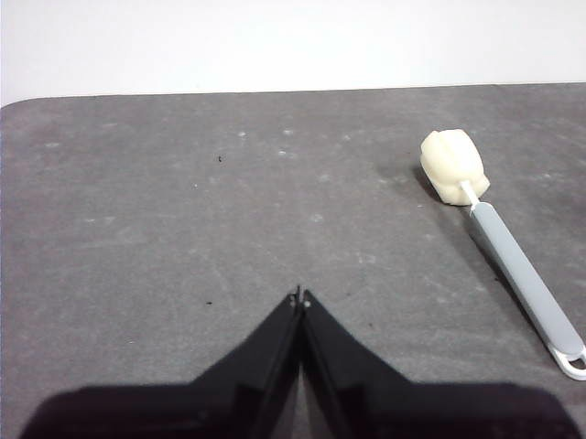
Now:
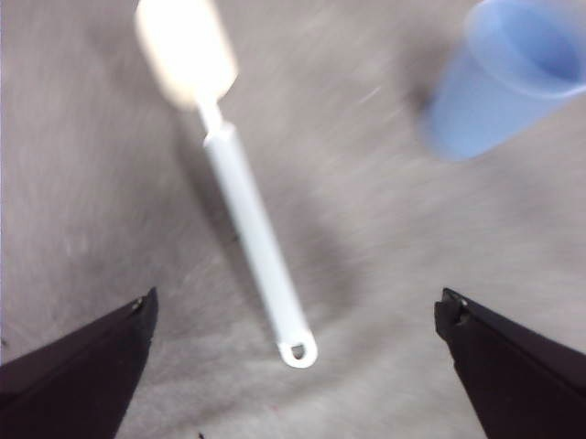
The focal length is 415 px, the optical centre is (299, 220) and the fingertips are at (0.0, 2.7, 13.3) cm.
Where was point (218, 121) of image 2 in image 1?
[477, 200]
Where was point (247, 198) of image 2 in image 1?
[509, 240]
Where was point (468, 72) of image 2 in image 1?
out of view
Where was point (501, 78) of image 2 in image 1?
out of view
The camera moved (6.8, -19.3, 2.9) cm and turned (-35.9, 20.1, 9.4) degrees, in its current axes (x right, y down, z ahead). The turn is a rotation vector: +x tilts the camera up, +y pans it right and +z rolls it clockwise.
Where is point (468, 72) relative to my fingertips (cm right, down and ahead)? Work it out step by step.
Same point in image 1: out of view, so can't triangulate
Estimated depth ~ 26.9 cm
Right of the camera ~ 10.8 cm
Down from the camera ~ -9.5 cm
Offset = (right, down, depth) - fingertips = (10.8, -9.5, 26.9) - (0.0, 2.7, 13.3) = (10.8, -12.2, 13.6) cm
Would the fingertips close on that exact spot? no
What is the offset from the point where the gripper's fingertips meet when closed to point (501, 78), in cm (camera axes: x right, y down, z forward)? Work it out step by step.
Same point in image 1: out of view, so can't triangulate
Estimated depth ~ 25.1 cm
Right of the camera = (x - centre x) * depth / focal length = (501 - 299) * 25.1 / 415 = 12.2 cm
Down from the camera = (y - centre y) * depth / focal length = (78 - 220) * 25.1 / 415 = -8.6 cm
Offset = (right, down, depth) - fingertips = (12.2, -8.6, 25.1) - (0.0, 2.7, 13.3) = (12.2, -11.3, 11.8) cm
Would the fingertips close on that exact spot? no
